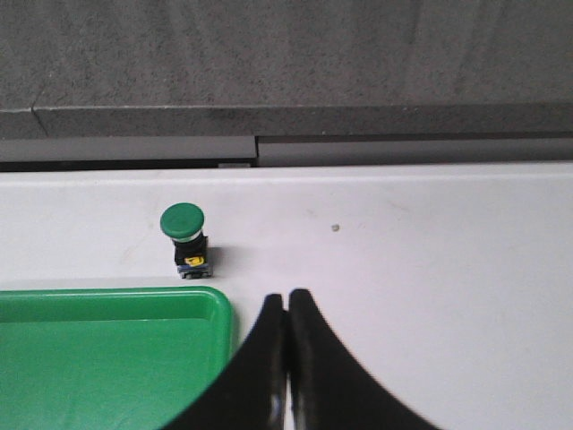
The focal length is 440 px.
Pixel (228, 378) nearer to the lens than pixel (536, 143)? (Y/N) Y.
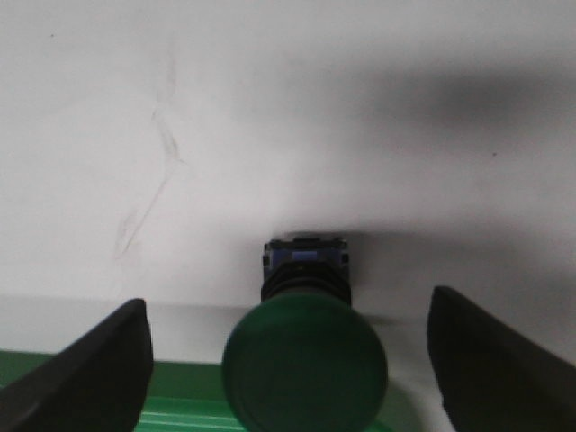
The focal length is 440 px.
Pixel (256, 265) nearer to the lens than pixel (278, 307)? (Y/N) N.
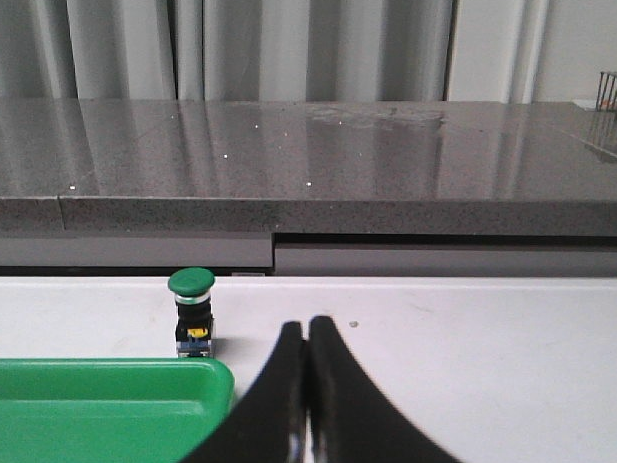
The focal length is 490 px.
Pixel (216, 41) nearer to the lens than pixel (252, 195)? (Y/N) N.
